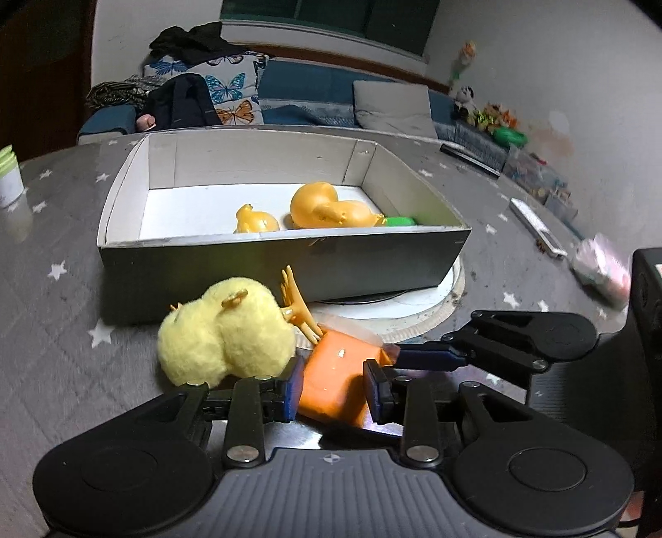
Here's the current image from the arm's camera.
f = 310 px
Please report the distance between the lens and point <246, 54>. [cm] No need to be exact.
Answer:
121 centimeters.
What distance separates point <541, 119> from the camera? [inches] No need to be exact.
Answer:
63 inches.
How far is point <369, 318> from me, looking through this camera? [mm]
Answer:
243 millimeters.
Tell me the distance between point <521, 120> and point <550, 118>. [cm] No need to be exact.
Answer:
26 centimeters.
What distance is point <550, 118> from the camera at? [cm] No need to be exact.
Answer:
153 centimeters.
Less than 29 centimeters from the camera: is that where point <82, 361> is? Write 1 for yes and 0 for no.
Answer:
1
